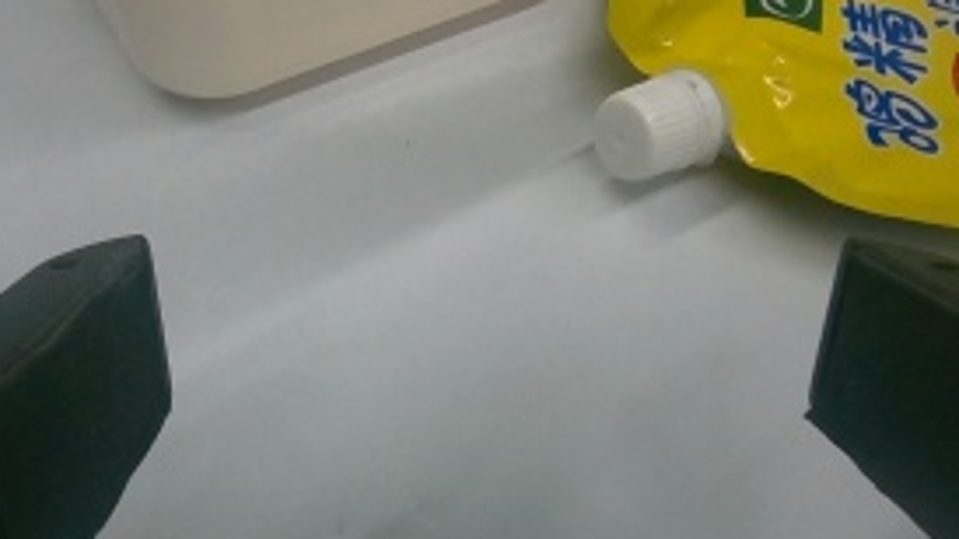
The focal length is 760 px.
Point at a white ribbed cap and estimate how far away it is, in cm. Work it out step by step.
Location: (652, 127)
Edge pixels: (596, 141), (725, 109)
Size in pixels = sqrt((725 - 596)**2 + (141 - 109)**2) = 133 px
Real size ~ 2.8 cm
Distance = focal length * real size / size in pixels = 760 * 2.8 / 133 = 16.0 cm
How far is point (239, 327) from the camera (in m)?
0.152
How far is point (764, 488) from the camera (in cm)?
13.2
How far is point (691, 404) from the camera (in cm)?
14.2
